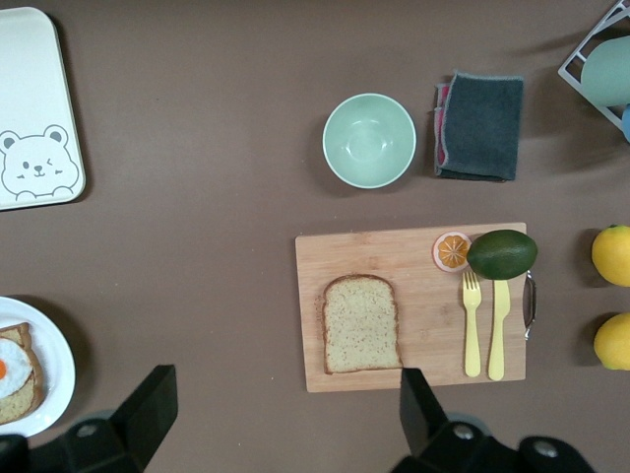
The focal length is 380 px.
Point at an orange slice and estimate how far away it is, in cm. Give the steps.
Pixel: (451, 246)
Opposite edges: (451, 232), (451, 271)
Span in the image = 271 - 232 = 39 px
True span ~ 5.6 cm
Distance = focal length * true span / span in the image = 380 * 5.6 / 39 = 54.6 cm
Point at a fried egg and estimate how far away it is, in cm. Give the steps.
Pixel: (16, 369)
Opposite edges: (16, 343), (16, 390)
Span in the image = 390 - 343 = 47 px
True span ~ 7.0 cm
Distance = focal length * true span / span in the image = 380 * 7.0 / 47 = 56.6 cm
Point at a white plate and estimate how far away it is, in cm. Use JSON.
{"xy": [51, 349], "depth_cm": 57.3}
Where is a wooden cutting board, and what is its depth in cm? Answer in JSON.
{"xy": [397, 255], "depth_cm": 54.6}
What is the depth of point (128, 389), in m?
0.597
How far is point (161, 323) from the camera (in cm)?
58.2
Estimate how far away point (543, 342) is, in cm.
56.7
